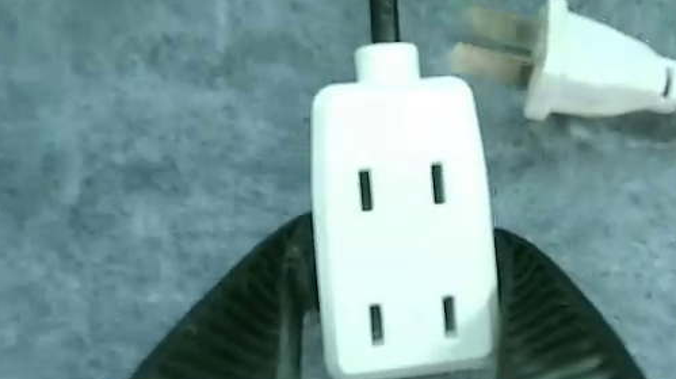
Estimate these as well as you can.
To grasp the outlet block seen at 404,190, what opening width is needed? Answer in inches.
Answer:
approximately 1.3 in
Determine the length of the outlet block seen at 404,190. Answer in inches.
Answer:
approximately 2.4 in
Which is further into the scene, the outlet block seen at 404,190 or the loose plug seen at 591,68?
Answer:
the loose plug
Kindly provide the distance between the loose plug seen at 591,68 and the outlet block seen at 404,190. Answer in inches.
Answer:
approximately 2.2 in
